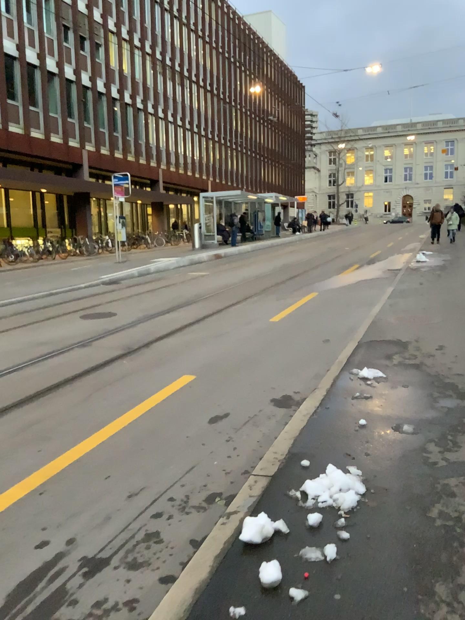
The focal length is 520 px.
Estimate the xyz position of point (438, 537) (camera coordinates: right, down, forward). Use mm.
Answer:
(957, 1085, 2389)

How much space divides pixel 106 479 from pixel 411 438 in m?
2.02

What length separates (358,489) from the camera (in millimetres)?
2834

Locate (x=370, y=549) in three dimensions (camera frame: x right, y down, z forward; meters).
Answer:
(0.63, 1.12, 2.34)

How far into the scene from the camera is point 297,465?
126 inches

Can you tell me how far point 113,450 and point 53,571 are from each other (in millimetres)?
1299

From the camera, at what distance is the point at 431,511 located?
2.59m

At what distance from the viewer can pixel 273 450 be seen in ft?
11.5

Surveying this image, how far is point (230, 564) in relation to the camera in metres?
2.32

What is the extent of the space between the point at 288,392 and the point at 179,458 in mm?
1499

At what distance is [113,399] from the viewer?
4844mm

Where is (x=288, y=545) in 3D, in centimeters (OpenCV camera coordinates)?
(26, 112, 240)

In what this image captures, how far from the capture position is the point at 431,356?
196 inches

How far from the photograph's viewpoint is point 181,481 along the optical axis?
10.7ft

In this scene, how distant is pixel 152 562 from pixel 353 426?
5.83 ft

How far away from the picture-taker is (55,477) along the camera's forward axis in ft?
11.1
